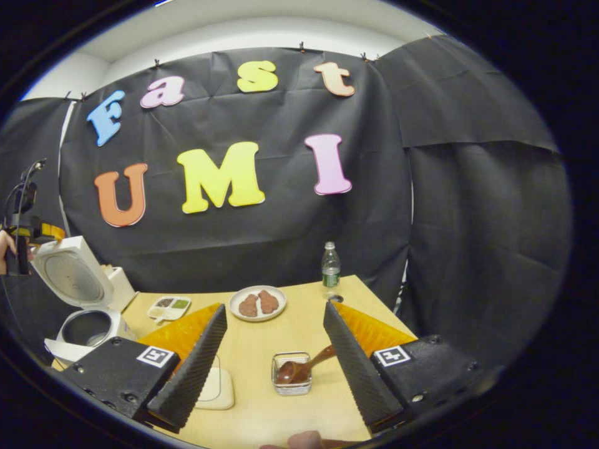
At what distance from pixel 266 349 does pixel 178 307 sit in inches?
15.74

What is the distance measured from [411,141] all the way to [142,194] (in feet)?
4.473

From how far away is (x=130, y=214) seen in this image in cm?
66.9

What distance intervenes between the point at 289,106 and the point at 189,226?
787mm

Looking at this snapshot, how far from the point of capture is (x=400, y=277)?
105.9 cm

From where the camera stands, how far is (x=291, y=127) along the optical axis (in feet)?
2.710

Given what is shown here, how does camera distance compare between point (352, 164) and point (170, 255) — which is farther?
point (352, 164)

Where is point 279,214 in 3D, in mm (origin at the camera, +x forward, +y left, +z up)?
(855, 86, 47)

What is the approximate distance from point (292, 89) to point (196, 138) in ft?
1.818

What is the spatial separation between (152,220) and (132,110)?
0.695m

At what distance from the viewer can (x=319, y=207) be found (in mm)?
885

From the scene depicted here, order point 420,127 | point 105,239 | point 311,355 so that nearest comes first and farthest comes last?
point 311,355 → point 105,239 → point 420,127

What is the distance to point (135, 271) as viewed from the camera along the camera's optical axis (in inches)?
26.97

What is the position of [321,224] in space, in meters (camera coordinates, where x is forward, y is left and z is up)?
(0.902, -0.098, -0.002)

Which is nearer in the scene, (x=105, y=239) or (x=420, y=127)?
(x=105, y=239)

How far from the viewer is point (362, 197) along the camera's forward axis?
937 millimetres

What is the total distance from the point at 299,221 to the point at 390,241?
20.49 inches

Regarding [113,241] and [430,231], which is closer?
[113,241]

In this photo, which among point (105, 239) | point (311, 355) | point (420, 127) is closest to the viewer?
point (311, 355)

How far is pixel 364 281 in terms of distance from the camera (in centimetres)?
100.6

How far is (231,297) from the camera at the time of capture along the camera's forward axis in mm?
657

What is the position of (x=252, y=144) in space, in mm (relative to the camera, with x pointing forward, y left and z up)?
(806, 198, 401)

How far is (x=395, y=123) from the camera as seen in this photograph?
35.76 inches
